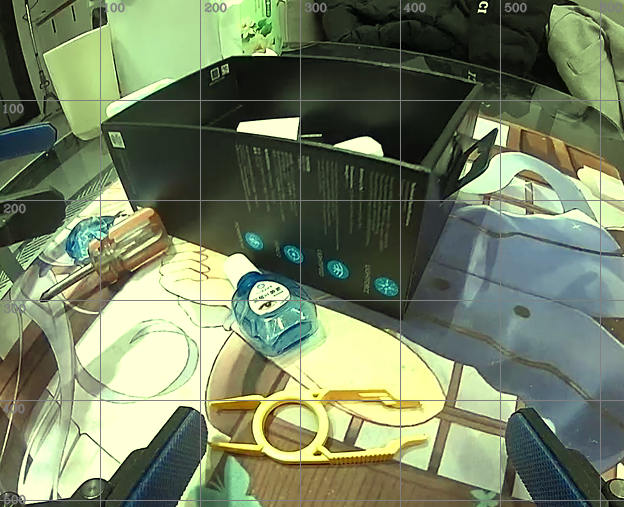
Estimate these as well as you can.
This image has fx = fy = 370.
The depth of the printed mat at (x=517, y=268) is 6.6 inches.
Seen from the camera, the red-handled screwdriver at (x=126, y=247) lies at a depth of 6.8 inches.
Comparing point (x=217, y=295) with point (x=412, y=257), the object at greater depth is point (x=217, y=295).
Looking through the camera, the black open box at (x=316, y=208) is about 5.2 inches away.
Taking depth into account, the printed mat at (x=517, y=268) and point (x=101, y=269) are 8.5 inches apart.
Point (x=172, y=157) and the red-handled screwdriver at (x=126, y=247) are 2.1 inches apart.
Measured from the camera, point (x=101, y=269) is 6.6 inches away.
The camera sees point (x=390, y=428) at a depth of 4.6 inches.
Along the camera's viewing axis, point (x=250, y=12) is 17.2 inches out.
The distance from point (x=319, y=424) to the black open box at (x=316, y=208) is 3.1 inches.
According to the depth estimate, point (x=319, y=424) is 4.7 inches from the camera.
